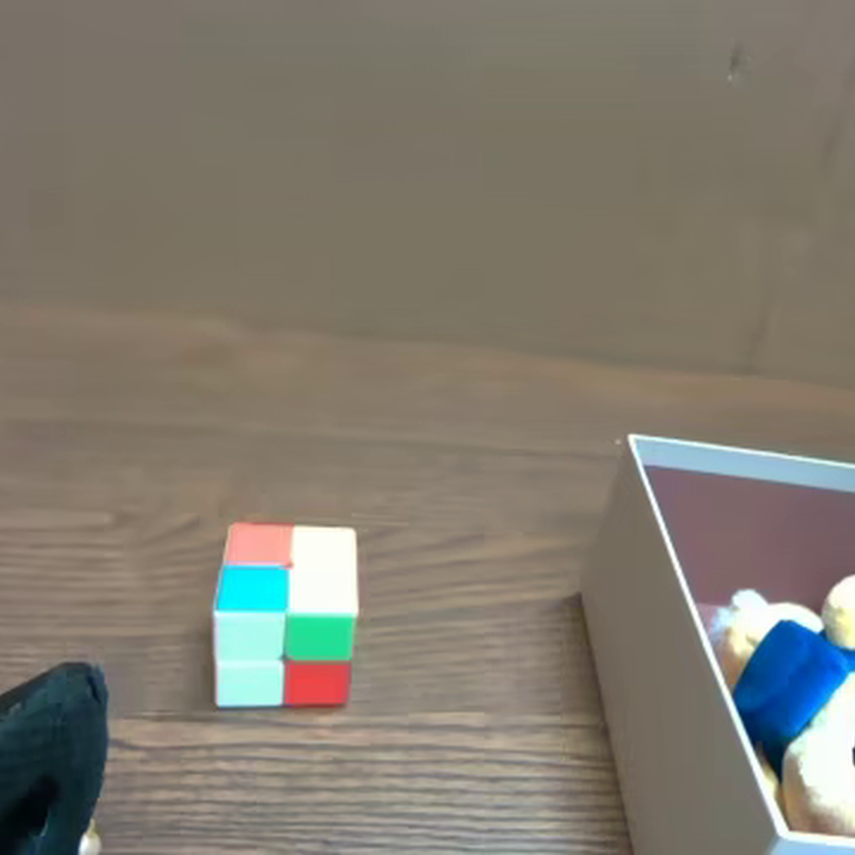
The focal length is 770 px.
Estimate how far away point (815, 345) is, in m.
0.681
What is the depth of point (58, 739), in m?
0.085
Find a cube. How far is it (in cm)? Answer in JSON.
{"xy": [286, 590], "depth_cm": 27.7}
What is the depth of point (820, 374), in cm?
69.6
